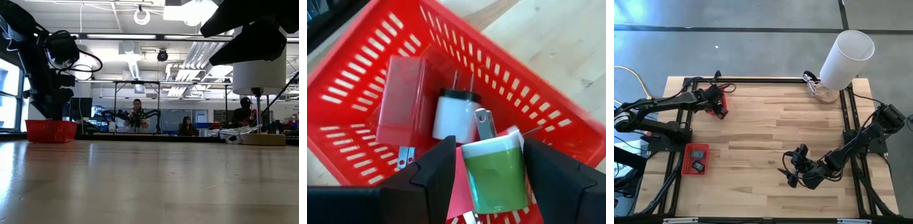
> What's the distance from my viewpoint to the spot at x=601, y=158 in metres?
roughly 0.088 m
> how far is it the spot at x=601, y=158 to the spot at x=471, y=77
Answer in metres.
roughly 0.102 m
> Estimate how far from the lens the spot at x=309, y=124 is. Answer in metres.
roughly 0.136 m
> farther from camera: the spot at x=415, y=61 or the spot at x=471, y=77?
the spot at x=471, y=77
> Please estimate how far the spot at x=562, y=23 lies from the spot at x=371, y=90. Answer in metres.
roughly 0.161 m
> the camera and the spot at x=419, y=164 less than 0.03 m apart? Answer yes or no.
no
> Checking: how far is the spot at x=562, y=23 from my camera right now in metres?
roughly 0.153 m
